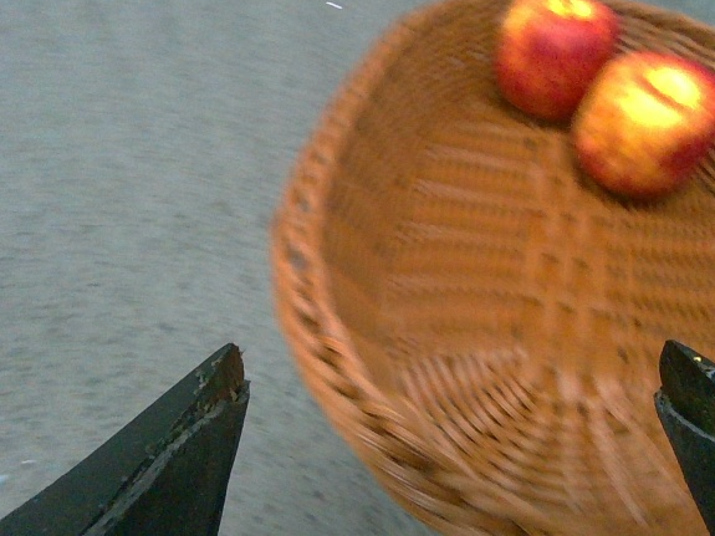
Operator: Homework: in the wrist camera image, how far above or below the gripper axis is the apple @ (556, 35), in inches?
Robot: Up: 1.3 inches
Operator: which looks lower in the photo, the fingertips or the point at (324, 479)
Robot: The point at (324, 479)
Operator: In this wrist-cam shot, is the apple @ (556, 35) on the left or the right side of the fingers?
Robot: Right
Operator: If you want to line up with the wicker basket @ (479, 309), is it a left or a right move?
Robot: Right
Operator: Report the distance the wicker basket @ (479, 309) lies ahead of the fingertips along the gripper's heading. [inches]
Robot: About 4.4 inches
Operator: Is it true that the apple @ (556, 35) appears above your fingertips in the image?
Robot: Yes
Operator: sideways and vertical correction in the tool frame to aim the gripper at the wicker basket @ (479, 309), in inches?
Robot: Right: 1.2 inches, down: 2.9 inches
